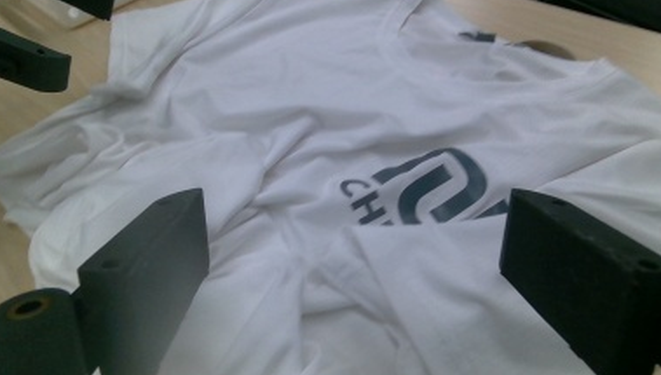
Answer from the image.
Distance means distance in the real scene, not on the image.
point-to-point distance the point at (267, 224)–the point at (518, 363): 0.136 m
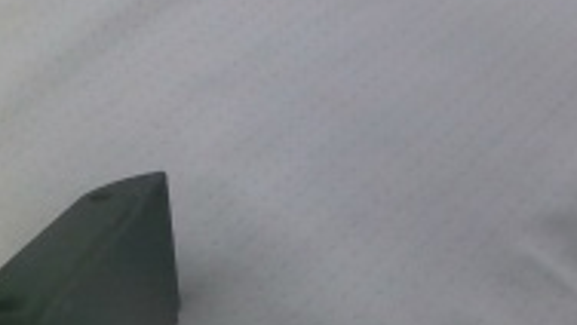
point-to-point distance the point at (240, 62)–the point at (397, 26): 0.032 m
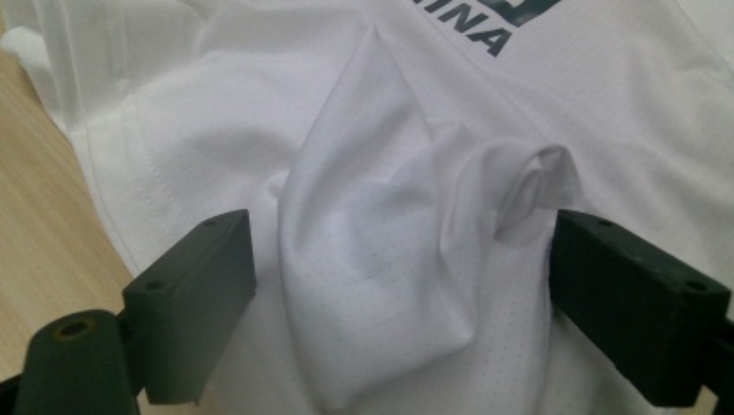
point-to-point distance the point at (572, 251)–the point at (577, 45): 0.105 m
